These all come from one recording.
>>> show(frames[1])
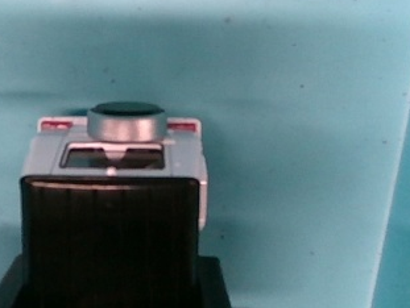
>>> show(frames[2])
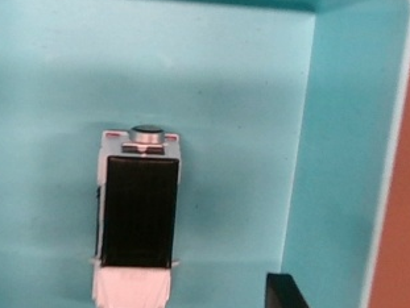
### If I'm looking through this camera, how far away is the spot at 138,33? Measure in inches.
The spot at 138,33 is at a depth of 12.8 in.

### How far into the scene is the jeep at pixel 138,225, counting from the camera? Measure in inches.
From the viewpoint of this photo, the jeep at pixel 138,225 is 12.0 in away.

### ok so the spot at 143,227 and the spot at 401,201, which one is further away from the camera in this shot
Given the spot at 143,227 and the spot at 401,201, the farther one from the lens is the spot at 401,201.

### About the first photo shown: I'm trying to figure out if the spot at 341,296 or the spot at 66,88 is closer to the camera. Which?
Looking at the spot at 341,296 and the spot at 66,88, what sits nearer the lens is the spot at 66,88.

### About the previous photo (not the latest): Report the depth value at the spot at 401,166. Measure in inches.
The camera is separated from the spot at 401,166 by 8.1 in.

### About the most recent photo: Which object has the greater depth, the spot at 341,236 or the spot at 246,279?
Given the spot at 341,236 and the spot at 246,279, the farther one from the lens is the spot at 246,279.

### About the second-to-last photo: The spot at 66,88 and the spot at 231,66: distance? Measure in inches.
The direct distance between the spot at 66,88 and the spot at 231,66 works out to 2.3 in.

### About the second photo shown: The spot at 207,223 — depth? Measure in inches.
The estimated depth of the spot at 207,223 from the camera is 14.6 in.

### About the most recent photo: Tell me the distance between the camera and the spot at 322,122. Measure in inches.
The distance from the camera to the spot at 322,122 is 13.2 in.

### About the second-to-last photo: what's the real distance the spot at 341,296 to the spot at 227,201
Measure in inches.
From the spot at 341,296 to the spot at 227,201 it is 2.7 in.

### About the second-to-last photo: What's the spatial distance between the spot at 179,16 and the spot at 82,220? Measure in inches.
A string stretched from the spot at 179,16 to the spot at 82,220 would measure 3.1 in.

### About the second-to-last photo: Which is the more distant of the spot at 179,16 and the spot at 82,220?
Comparing the spot at 179,16 with the spot at 82,220, the object at greater depth is the spot at 179,16.

